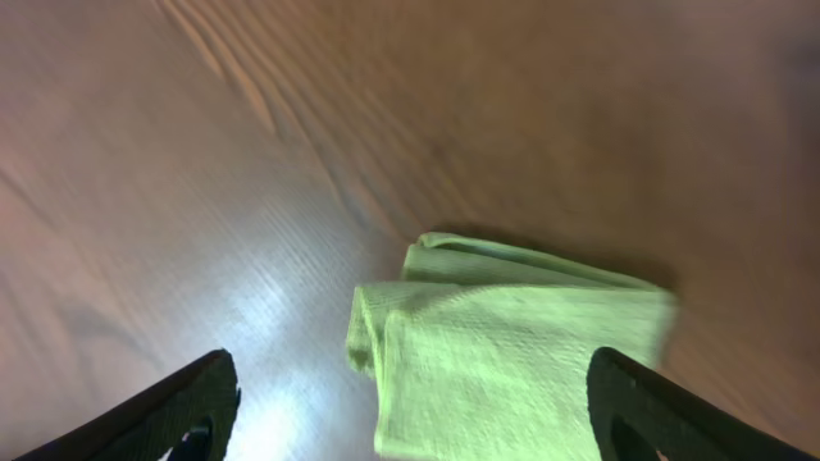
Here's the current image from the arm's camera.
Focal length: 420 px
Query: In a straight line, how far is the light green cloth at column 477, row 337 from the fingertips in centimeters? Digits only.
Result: 13.3
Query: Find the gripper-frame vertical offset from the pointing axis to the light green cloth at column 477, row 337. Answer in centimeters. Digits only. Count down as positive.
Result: 7.3
